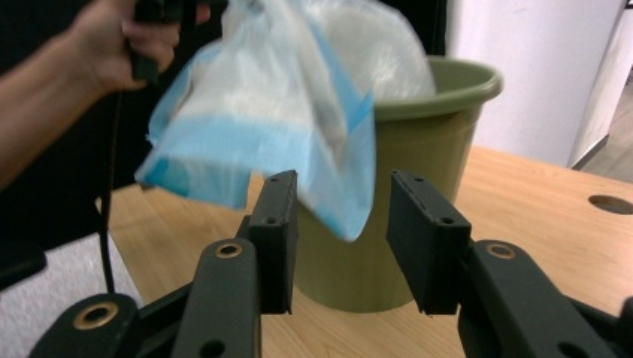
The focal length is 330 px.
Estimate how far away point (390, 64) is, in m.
0.226
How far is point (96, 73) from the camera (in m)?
0.301
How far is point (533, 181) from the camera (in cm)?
49.1
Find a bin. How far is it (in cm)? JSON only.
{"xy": [441, 134], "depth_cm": 21.2}
